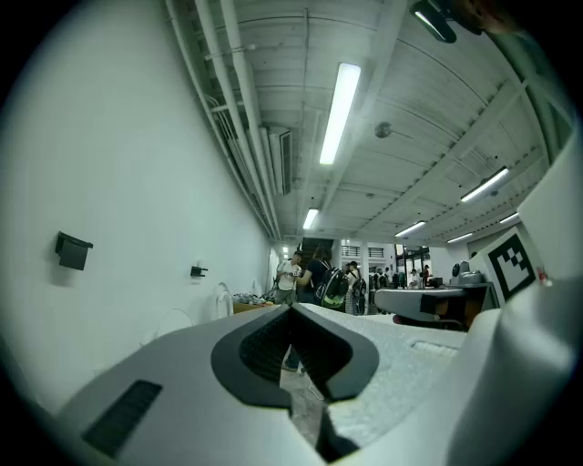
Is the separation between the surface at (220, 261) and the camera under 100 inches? Yes
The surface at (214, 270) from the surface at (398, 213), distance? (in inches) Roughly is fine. 172 inches
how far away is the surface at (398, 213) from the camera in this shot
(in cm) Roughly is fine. 319 centimetres
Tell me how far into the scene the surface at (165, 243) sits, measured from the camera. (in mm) 868 millimetres
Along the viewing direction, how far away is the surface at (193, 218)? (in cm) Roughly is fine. 121 centimetres
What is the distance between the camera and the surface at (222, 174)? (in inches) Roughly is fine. 66 inches
